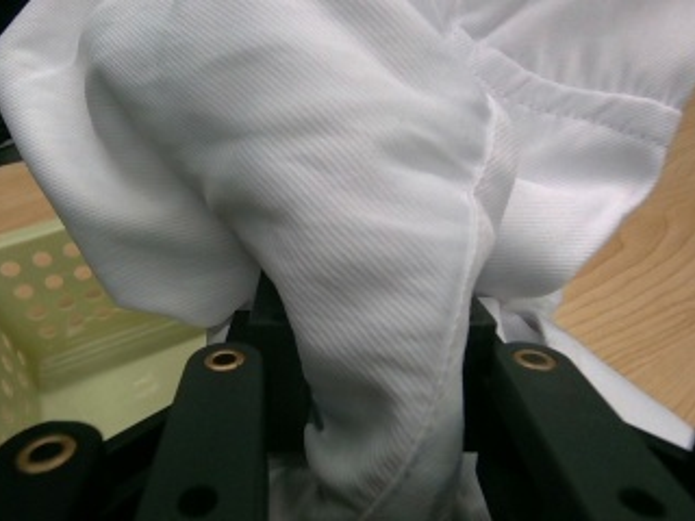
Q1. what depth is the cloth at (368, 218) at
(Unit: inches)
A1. 2.8 inches

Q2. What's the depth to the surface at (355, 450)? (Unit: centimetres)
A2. 7.6 centimetres

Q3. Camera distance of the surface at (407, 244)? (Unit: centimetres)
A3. 7.0 centimetres

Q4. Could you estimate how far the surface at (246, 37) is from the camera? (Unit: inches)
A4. 2.8 inches

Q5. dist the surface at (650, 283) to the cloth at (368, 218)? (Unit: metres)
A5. 0.333 metres

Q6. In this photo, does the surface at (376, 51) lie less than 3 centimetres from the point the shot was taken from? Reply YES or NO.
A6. NO

